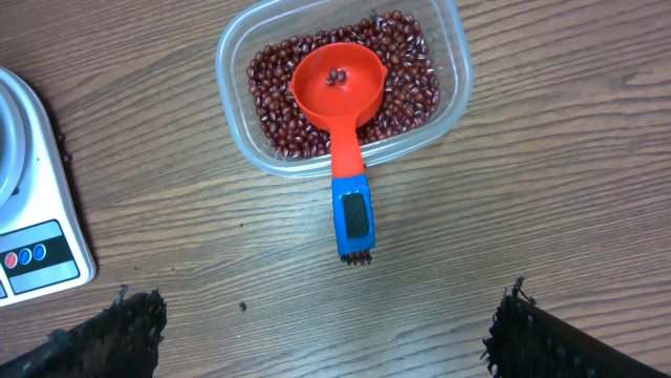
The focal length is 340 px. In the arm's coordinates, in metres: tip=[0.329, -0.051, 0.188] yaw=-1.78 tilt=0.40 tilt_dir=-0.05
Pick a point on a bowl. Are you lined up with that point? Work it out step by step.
Bowl: pixel (274, 20)
Where the gripper would land: (345, 242)
Offset right in the image ≈ -0.049 m
Offset up in the image ≈ 0.141 m
Image right, in the arm's axes = (cos(yaw), sin(yaw)) = (cos(-1.78), sin(-1.78)) = (-0.208, -0.978)
Image up, in the arm's axes = (-sin(yaw), cos(yaw)) = (0.978, -0.208)
Move = offset right · image right + offset up · image up = -0.049 · (-0.208, -0.978) + 0.141 · (0.978, -0.208) = (0.148, 0.019) m
Goal = tip + move = (0.329, -0.051) + (0.148, 0.019) = (0.477, -0.032) m
Length of the move = √(0.148² + 0.019²) = 0.149 m
Lined up (within 0.02 m)? 0.149 ≥ 0.02, so no
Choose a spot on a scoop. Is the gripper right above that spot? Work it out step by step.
Scoop: pixel (339, 106)
Where the gripper would land: (345, 242)
Offset right in the image ≈ -0.007 m
Offset up in the image ≈ 0.090 m
Image right, in the arm's axes = (cos(yaw), sin(yaw)) = (cos(-1.78), sin(-1.78)) = (-0.208, -0.978)
Image up, in the arm's axes = (-sin(yaw), cos(yaw)) = (0.978, -0.208)
Move = offset right · image right + offset up · image up = -0.007 · (-0.208, -0.978) + 0.090 · (0.978, -0.208) = (0.089, -0.012) m
Goal = tip + move = (0.329, -0.051) + (0.089, -0.012) = (0.418, -0.063) m
Length of the move = √(0.089² + (-0.012)²) = 0.090 m
Lined up (within 0.02 m)? 0.090 ≥ 0.02, so no
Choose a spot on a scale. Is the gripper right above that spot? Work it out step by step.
Scale: pixel (47, 266)
Where the gripper would land: (345, 242)
Offset right in the image ≈ -0.266 m
Offset up in the image ≈ -0.043 m
Image right, in the arm's axes = (cos(yaw), sin(yaw)) = (cos(-1.78), sin(-1.78)) = (-0.208, -0.978)
Image up, in the arm's axes = (-sin(yaw), cos(yaw)) = (0.978, -0.208)
Move = offset right · image right + offset up · image up = -0.266 · (-0.208, -0.978) + (-0.043) · (0.978, -0.208) = (0.013, 0.269) m
Goal = tip + move = (0.329, -0.051) + (0.013, 0.269) = (0.342, 0.218) m
Length of the move = √(0.013² + 0.269²) = 0.269 m
Lined up (within 0.02 m)? 0.269 ≥ 0.02, so no
